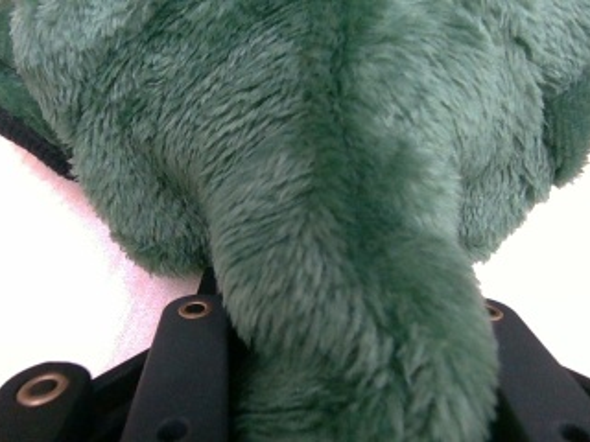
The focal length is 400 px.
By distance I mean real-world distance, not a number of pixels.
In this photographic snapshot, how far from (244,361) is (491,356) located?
4.1 cm

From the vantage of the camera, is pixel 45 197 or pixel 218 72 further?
pixel 45 197

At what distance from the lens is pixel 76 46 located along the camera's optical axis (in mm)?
79

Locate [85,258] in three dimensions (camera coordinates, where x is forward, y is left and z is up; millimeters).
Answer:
(128, 69, -12)

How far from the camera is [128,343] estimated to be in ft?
0.398

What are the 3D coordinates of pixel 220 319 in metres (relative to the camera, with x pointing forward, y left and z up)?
(0.077, 0.015, -0.019)

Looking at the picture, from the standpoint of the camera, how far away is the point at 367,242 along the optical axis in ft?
0.220

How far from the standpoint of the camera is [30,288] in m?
0.124

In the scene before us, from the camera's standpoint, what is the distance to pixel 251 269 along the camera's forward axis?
0.071 metres

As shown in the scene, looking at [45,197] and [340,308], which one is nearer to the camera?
[340,308]

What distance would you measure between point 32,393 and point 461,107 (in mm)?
90

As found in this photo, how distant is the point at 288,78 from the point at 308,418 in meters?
0.058

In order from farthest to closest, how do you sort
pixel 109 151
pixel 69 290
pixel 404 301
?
pixel 69 290 > pixel 109 151 > pixel 404 301

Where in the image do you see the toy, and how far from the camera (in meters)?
(332, 185), 0.070 meters

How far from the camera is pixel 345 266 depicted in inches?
2.59

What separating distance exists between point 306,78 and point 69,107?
0.170 feet

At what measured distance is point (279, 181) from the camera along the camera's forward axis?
2.81 inches

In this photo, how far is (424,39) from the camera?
0.076 m
